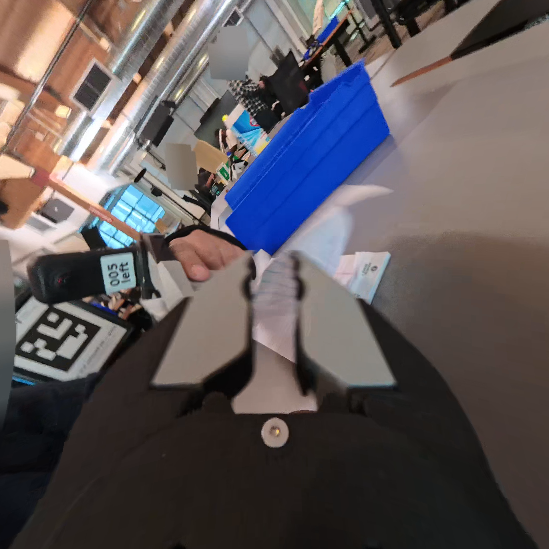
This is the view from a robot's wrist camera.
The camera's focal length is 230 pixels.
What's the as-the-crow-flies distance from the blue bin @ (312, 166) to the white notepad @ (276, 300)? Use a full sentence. In the real scene, the blue bin @ (312, 166) and the white notepad @ (276, 300) are separated by 8.0 in, point to point.
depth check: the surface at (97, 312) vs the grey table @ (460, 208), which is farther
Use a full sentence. Between the surface at (97, 312) and the grey table @ (460, 208), the object deeper in the scene is the surface at (97, 312).
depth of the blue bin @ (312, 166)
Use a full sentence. From where the picture was taken, the blue bin @ (312, 166) is about 13.3 in away.
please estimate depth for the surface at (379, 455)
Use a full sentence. The distance between the lens and the surface at (379, 455) is 1.8 in.
